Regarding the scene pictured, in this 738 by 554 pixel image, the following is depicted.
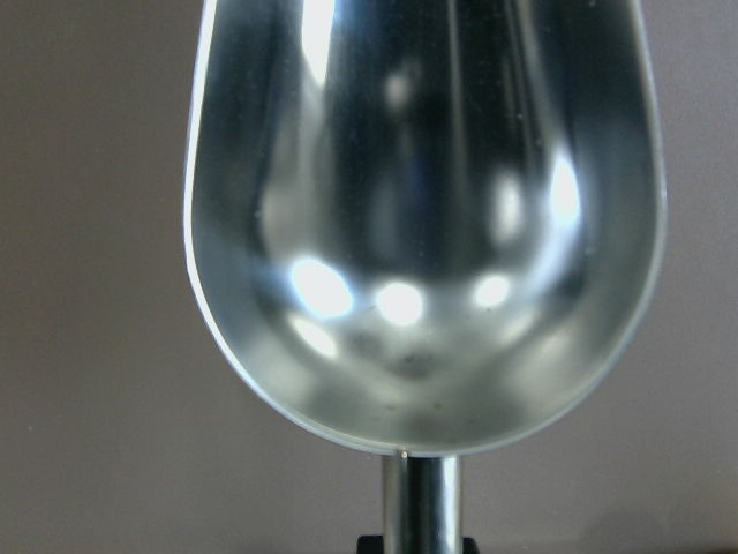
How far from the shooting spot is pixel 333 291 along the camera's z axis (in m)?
0.13

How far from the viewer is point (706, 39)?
193 millimetres

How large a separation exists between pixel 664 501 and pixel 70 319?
28.5 cm

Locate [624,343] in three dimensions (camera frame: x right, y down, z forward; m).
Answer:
(0.062, 0.017, 0.131)

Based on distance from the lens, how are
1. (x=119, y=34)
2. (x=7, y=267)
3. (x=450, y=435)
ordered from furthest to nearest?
(x=7, y=267) > (x=119, y=34) > (x=450, y=435)

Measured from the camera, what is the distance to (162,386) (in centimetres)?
22.9

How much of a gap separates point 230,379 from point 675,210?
0.644 feet

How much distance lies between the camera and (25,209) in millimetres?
204

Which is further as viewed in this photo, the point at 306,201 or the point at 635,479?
the point at 635,479

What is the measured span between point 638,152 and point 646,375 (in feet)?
0.44

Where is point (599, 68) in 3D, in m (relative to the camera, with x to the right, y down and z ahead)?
(0.057, -0.052, 0.133)

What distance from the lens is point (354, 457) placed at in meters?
0.24

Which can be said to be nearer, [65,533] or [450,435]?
[450,435]

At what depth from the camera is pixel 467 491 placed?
0.25m

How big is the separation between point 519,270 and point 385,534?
0.07 metres

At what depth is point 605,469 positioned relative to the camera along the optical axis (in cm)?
25.2

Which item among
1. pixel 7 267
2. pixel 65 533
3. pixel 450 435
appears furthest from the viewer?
pixel 65 533

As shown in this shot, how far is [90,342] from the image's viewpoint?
8.73 inches

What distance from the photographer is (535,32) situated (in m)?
0.12

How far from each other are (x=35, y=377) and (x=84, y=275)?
5.4 cm

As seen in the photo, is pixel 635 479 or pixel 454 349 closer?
pixel 454 349

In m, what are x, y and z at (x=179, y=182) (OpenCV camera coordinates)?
(-0.073, -0.035, 0.203)

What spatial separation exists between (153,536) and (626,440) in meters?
0.23
